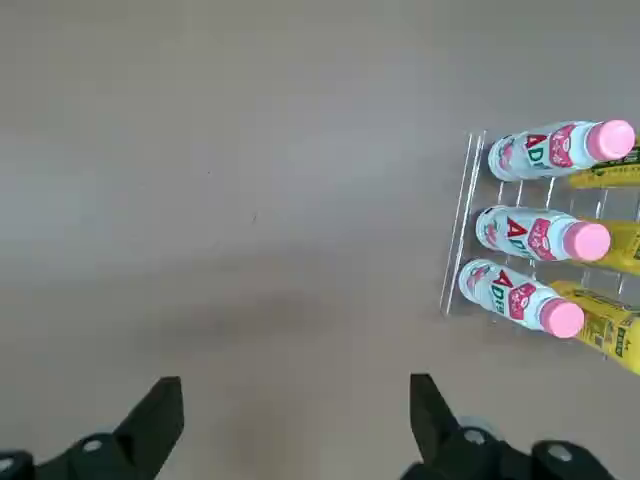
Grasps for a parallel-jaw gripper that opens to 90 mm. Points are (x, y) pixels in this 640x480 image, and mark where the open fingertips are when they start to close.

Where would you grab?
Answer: [[536, 275], [542, 347]]

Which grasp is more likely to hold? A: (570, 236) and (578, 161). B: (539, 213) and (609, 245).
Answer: B

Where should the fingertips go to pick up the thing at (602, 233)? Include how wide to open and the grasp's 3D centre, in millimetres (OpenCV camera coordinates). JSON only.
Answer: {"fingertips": [[562, 275], [567, 202]], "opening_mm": 82, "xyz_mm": [270, -3, 426]}

